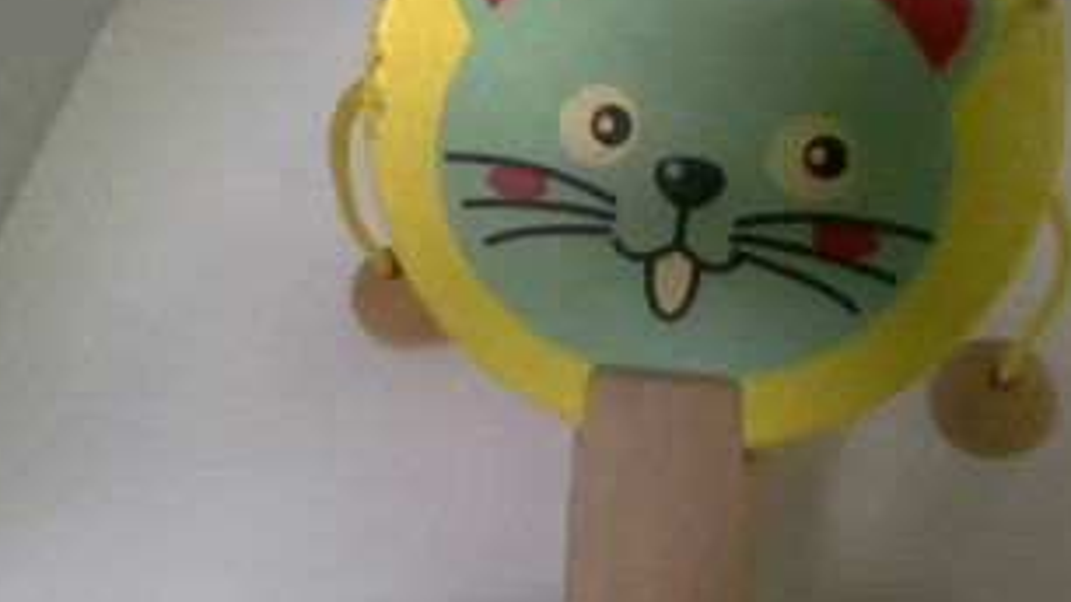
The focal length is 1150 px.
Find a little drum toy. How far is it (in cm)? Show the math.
Pixel: (712, 89)
Edges: (363, 81), (1063, 102)
Size in pixels = sqrt((1063 - 363)^2 + (102 - 81)^2) = 700 px
Real size: about 5.0 cm
Depth = focal length * real size / size in pixels = 1150 * 5.0 / 700 = 8.2 cm
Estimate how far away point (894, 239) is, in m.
0.081
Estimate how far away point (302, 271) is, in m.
0.149
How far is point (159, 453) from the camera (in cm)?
14.0
